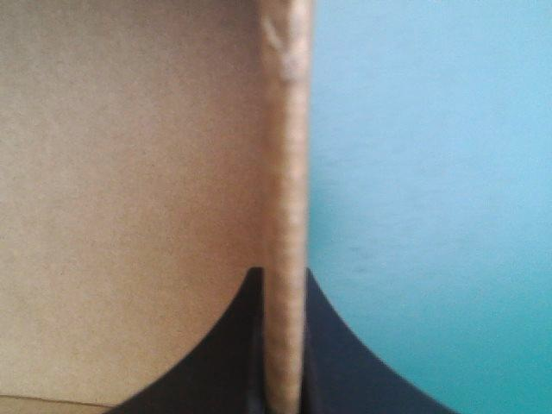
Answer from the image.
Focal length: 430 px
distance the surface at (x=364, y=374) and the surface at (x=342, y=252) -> 16.4 cm
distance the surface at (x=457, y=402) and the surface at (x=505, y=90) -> 17.3 cm
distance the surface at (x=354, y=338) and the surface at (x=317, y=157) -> 15.1 cm
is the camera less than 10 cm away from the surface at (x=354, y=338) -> Yes
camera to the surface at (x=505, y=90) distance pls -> 22.3 cm
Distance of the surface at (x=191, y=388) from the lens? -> 6.5 cm
